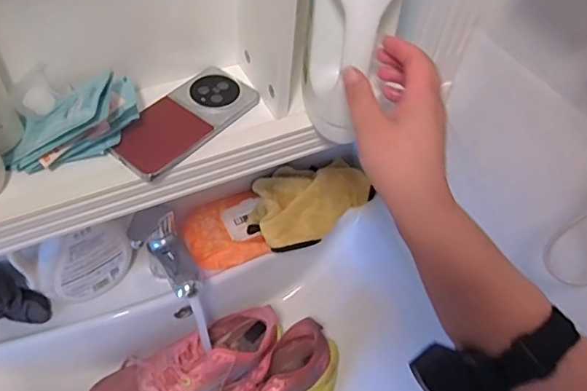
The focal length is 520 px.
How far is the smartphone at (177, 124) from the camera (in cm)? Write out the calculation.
Opposite edges: (125, 165), (238, 80)
Physical size across the view: about 15.1 cm
Apparent size = sqrt((238 - 125)^2 + (165 - 80)^2) = 141 px
Distance = focal length * physical size / apparent size = 520 * 15.1 / 141 = 55.7 cm
